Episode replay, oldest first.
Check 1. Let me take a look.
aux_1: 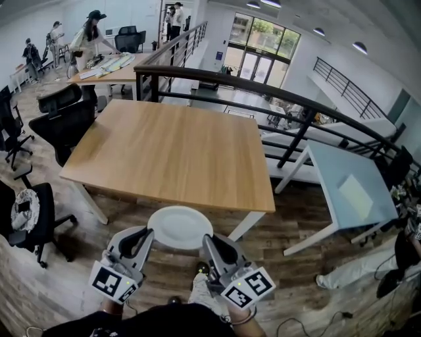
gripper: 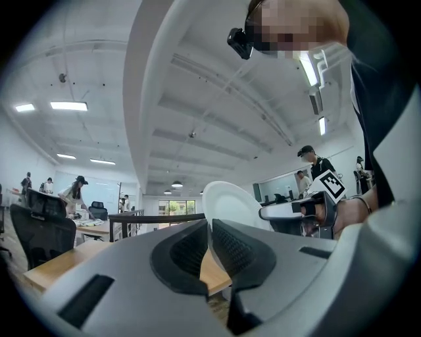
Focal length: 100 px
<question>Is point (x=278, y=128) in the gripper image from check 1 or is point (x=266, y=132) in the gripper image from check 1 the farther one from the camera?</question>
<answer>Point (x=266, y=132) in the gripper image from check 1.</answer>
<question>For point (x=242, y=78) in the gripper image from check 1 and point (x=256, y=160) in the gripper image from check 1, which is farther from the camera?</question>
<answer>Point (x=256, y=160) in the gripper image from check 1.</answer>
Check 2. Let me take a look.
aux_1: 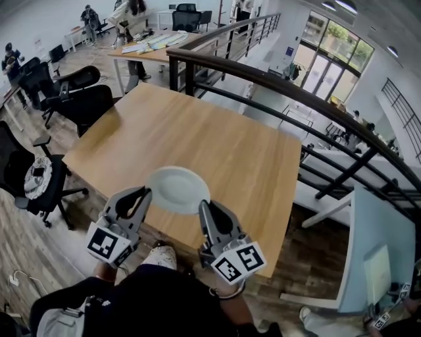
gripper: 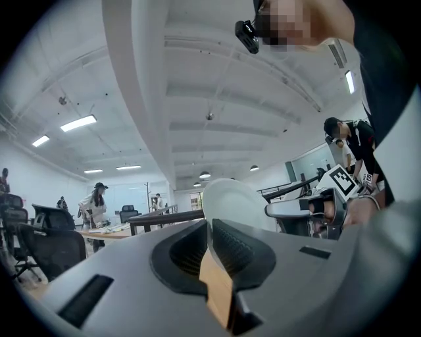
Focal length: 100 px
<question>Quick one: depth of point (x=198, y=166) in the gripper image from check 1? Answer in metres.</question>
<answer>About 6.71 meters.</answer>
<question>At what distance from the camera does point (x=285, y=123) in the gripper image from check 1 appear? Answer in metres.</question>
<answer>About 3.29 meters.</answer>
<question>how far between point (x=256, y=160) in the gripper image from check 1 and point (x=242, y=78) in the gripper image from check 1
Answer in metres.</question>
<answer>About 5.50 meters.</answer>
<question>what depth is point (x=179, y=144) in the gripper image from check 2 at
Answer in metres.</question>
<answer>About 4.90 meters.</answer>
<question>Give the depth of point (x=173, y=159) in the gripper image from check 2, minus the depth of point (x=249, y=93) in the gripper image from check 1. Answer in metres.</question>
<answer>3.93 meters.</answer>
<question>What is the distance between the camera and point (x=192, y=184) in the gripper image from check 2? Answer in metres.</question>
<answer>About 8.25 meters.</answer>
